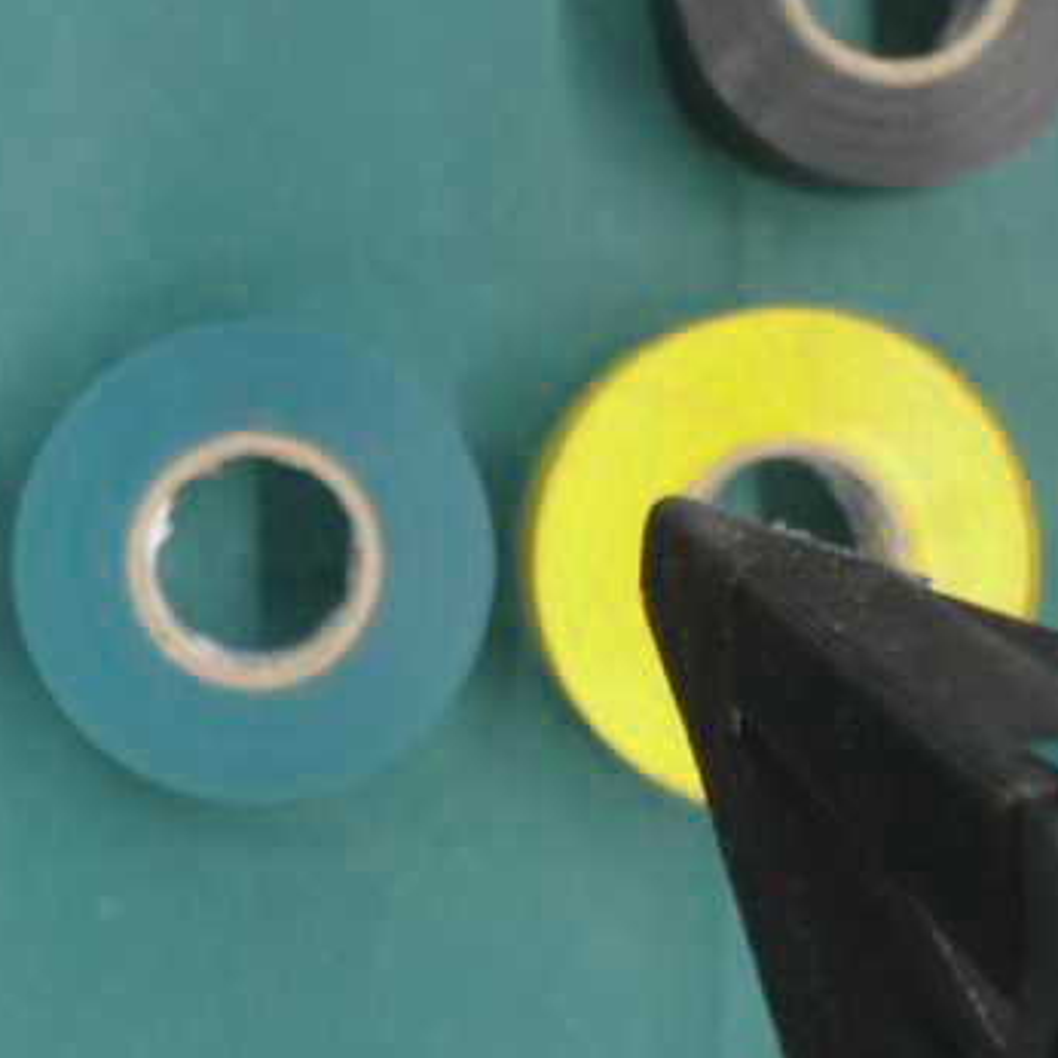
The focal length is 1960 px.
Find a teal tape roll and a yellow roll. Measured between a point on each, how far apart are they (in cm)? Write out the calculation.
Teal tape roll: at (218, 723), depth ≈ 29.6 cm
Yellow roll: at (830, 389), depth ≈ 29.8 cm
Offset in the image plane ≈ 10.5 cm
Depth offset = 29.8 - 29.6 = 0.2 cm
Distance = √(offset in the image plane² + depth offset²) = √(10.5² + 0.2²) = 10.5 cm
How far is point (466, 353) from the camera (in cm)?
31.6
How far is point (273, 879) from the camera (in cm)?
31.6
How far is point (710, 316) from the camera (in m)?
0.32
